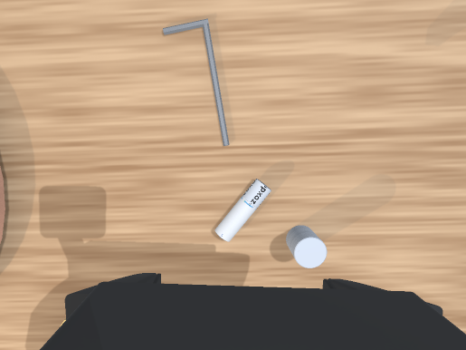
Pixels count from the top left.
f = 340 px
- left/right distance from the fingertips to the cylinder at 306,247
A: left 1.8 inches
B: right 1.8 inches
- B
- How far apart are the fingertips and the battery at 242,210?
A: 3.5 inches
B: 2.1 inches
- A
- how should the end effector move to reach the hex key at 212,67, relative to itself
A: left 0.7 inches, up 4.6 inches, forward 3.9 inches
B: left 0.7 inches, down 4.6 inches, forward 3.9 inches
- A
- Which do the jaws come closer to, pixel 199,123 or pixel 283,54?
A: pixel 283,54
B: pixel 199,123
- B
- From the camera, how far is the cylinder at 306,247?
A: 2.7 inches
B: 5.0 inches
C: 9.1 inches
D: 16.7 inches
- C
- Lateral offset direction of pixel 404,252 relative to the TCP: left or right?
A: left
B: right
- B
